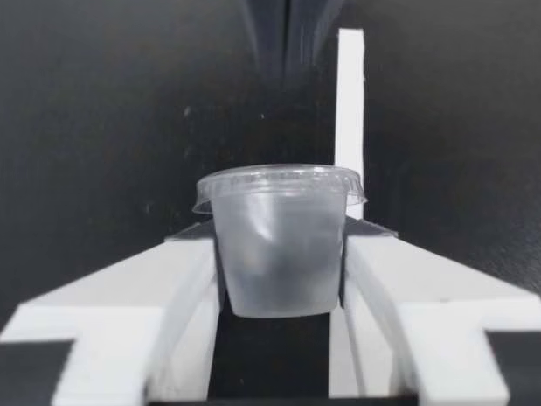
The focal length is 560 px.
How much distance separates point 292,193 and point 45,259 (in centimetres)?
9.0

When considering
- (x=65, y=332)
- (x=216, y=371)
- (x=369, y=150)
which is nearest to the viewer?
(x=65, y=332)

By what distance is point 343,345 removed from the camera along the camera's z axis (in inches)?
5.87

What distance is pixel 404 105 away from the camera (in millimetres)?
179

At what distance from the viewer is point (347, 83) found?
0.599ft

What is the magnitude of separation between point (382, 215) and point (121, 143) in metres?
0.083

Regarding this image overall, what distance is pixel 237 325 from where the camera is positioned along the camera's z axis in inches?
5.95

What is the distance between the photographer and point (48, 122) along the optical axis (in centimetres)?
17.8

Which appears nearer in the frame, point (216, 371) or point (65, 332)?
point (65, 332)

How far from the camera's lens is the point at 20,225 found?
0.164m

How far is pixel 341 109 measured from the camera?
17.9 cm

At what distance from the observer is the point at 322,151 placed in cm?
17.3

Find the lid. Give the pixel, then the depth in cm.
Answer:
[280,179], 10.2 cm

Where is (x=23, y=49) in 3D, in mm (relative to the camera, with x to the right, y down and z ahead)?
(-83, -52, 190)

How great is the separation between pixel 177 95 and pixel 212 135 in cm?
1.9

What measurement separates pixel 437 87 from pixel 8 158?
0.451ft

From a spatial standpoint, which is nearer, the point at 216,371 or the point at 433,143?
the point at 216,371

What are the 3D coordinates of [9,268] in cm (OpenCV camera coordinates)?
(-7.3, 1.8, 15.8)
